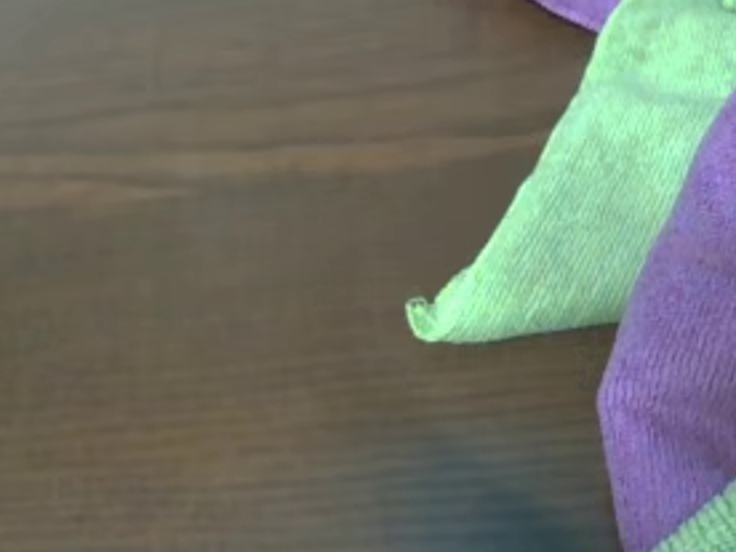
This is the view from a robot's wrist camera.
Give the depth of the point at x=220, y=28 relative to the camera.
About 15 in
Answer this for the image: the point at x=174, y=209 closer to the camera than the point at x=681, y=420? Write 1 for yes and 0 for no.
0
Give the depth of the point at x=492, y=81 relative to the camera.
About 13 in
How far does the camera sit from the point at x=462, y=366?
About 10 in
Distance of the point at x=220, y=28 relative to the point at x=462, y=366?
About 8 in
